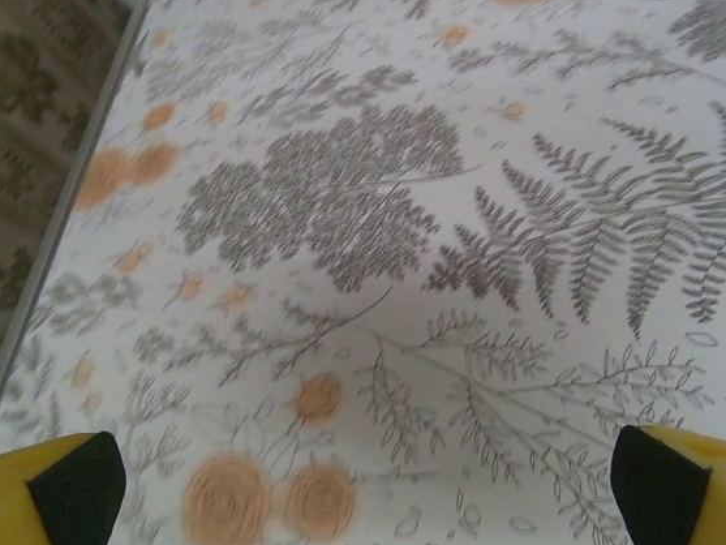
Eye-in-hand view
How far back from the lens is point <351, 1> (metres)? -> 0.319 m
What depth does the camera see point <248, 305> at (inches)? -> 9.5 in
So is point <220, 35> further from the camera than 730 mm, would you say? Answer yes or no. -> no
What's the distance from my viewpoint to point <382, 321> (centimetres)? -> 21.7 cm
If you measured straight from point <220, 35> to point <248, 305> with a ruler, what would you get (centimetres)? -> 21.2 cm
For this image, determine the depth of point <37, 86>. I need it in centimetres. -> 38.1 cm
